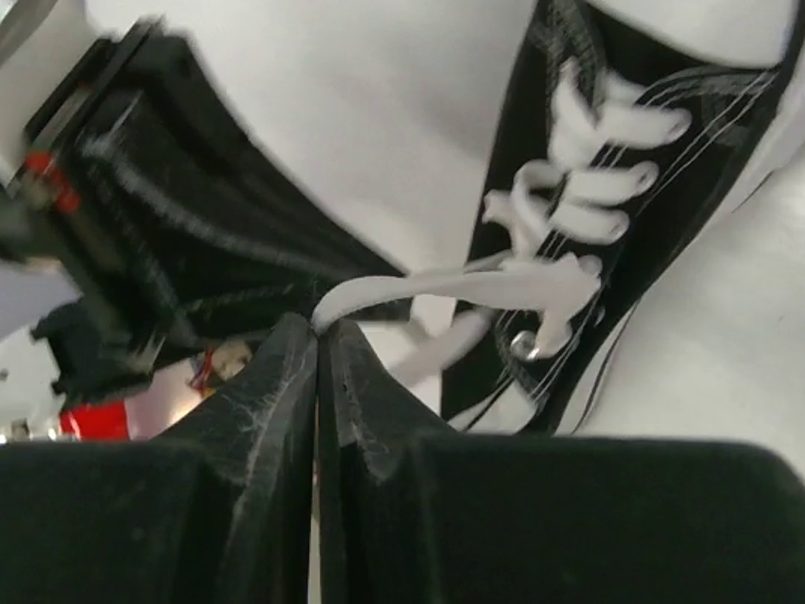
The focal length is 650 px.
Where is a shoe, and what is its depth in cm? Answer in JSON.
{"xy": [703, 6], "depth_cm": 16.3}
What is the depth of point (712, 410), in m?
0.231
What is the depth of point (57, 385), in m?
0.495
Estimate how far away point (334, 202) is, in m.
0.392
